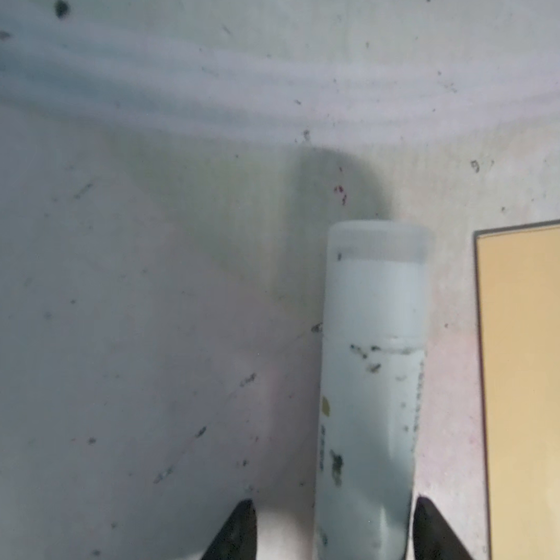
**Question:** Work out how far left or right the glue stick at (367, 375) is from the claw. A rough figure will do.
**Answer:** Something like 0.01 m right.

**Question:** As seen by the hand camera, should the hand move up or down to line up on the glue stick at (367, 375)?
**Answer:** It has to go up to point at the glue stick at (367, 375).

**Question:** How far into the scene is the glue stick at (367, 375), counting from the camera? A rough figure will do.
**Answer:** It's 0.08 m away.

